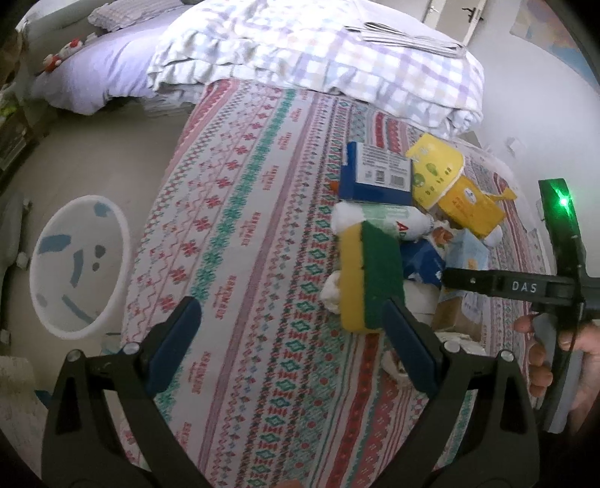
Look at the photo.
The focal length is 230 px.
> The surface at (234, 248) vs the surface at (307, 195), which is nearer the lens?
surface at (234, 248)
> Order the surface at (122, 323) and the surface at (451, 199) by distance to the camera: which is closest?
surface at (122, 323)
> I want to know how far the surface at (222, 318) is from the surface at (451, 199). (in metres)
0.295
